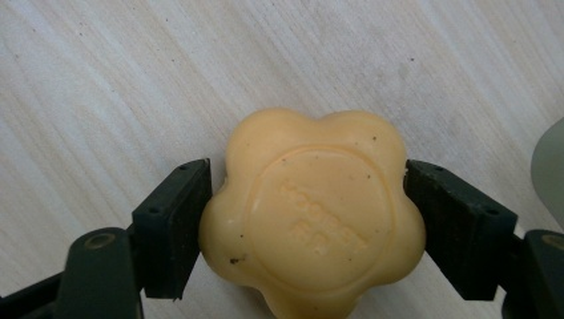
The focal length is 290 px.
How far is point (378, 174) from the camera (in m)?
0.070
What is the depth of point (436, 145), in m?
0.111
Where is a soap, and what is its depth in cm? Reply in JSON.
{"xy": [313, 215], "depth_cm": 6.7}
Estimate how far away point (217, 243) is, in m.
0.068
